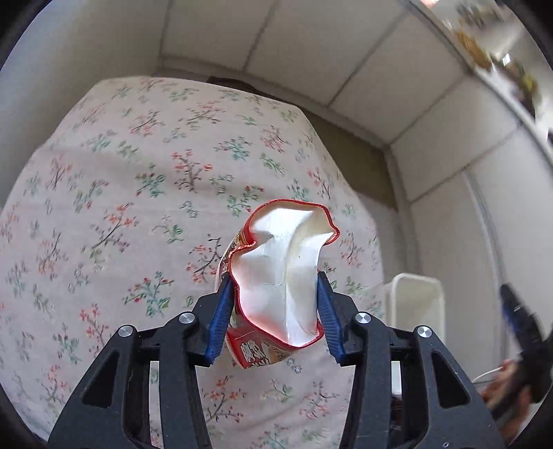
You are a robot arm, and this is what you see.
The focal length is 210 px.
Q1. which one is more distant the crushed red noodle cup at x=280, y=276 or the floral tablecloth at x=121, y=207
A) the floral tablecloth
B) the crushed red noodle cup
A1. A

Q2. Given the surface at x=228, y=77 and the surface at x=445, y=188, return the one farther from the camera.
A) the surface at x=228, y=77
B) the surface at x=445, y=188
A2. A

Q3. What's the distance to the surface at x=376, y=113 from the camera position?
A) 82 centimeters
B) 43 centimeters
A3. A

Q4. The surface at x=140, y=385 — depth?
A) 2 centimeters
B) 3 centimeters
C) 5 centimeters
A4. C

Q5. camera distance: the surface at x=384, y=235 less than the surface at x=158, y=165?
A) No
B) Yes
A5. A

